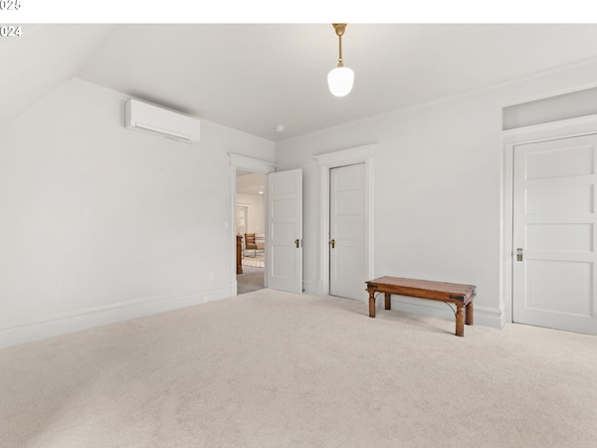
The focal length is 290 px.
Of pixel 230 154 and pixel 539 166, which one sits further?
pixel 230 154

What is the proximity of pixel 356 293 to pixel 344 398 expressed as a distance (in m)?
2.64

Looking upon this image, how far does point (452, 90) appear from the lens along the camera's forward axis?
3.40m

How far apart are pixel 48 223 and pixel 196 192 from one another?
1.73 m

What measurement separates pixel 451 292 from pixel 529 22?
2313mm

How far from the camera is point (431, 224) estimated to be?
12.2ft

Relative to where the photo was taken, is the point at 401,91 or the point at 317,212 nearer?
the point at 401,91

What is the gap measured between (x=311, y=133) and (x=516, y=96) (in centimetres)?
274

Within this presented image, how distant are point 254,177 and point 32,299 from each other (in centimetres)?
693

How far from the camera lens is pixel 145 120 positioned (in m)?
3.46

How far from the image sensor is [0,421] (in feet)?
5.34

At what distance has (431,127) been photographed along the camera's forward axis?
12.3 ft

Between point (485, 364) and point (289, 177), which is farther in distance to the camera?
point (289, 177)

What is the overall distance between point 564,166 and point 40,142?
5.36 metres

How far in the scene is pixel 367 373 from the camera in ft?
7.21

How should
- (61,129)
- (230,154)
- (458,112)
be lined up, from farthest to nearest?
1. (230,154)
2. (458,112)
3. (61,129)

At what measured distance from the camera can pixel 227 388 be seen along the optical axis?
1.98 meters

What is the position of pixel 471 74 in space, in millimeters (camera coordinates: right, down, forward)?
(1776, -1542, 3045)

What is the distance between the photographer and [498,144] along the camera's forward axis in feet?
10.8

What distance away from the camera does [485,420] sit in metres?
1.67

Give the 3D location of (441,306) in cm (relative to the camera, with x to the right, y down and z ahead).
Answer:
(175, 101, 362)

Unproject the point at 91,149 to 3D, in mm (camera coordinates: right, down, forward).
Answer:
(-2287, -816, 3210)

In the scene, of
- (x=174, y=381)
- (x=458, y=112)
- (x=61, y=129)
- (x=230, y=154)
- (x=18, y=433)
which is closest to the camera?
(x=18, y=433)
